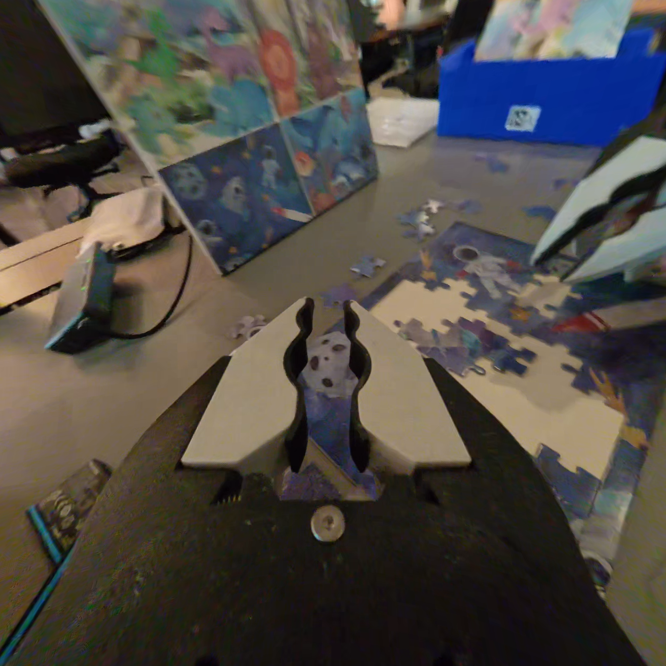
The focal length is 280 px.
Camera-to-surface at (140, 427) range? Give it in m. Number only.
0.208

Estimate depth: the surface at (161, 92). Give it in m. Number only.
0.239

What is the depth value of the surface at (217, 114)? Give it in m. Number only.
0.271

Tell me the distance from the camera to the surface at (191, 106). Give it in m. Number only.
0.256

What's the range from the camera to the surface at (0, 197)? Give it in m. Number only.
2.372

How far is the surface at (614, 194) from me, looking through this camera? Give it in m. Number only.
0.176

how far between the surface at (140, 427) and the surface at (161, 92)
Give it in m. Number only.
0.278

